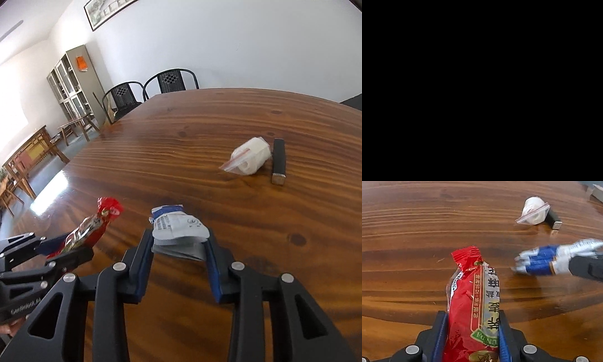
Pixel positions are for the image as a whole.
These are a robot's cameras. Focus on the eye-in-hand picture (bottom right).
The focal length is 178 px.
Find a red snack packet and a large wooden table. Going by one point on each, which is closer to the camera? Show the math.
Red snack packet: pixel (475, 326), depth: about 10.6 cm
Large wooden table: pixel (385, 239), depth: about 21.8 cm
Compare the depths: 10.6 < 21.8
Closer to the camera: red snack packet
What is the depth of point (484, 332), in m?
0.104
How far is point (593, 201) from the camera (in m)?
0.461
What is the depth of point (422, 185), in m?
0.351
